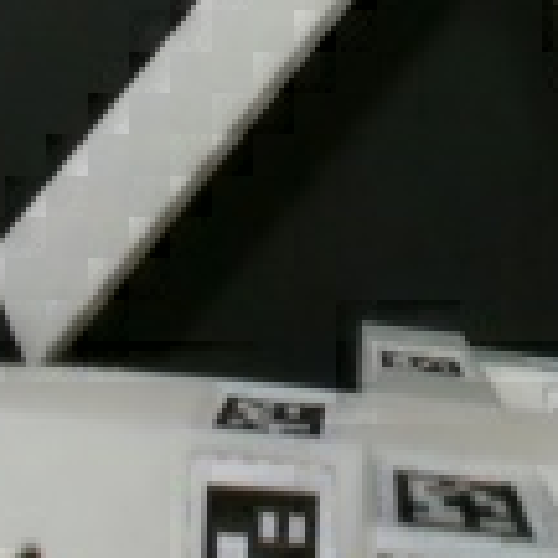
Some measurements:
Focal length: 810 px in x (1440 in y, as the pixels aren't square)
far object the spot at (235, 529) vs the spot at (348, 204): spot at (348, 204)
